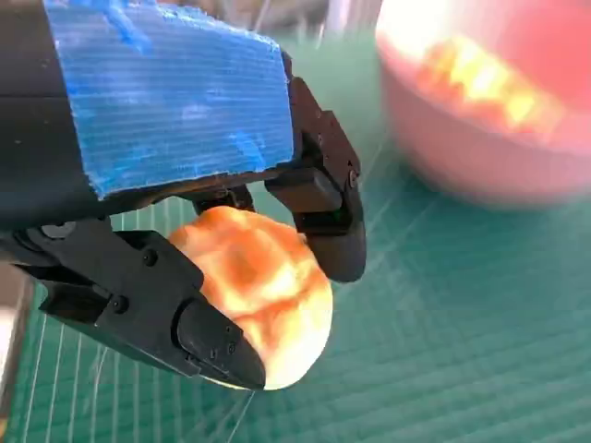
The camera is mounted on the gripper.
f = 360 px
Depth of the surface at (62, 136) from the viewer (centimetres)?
Around 5.2 centimetres.

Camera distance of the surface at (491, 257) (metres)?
Around 0.253 metres.

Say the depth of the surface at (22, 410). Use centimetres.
Around 17.9 centimetres.

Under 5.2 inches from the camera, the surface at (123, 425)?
No.

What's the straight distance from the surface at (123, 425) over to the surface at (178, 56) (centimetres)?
Around 18.4 centimetres.

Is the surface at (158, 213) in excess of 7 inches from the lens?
Yes.

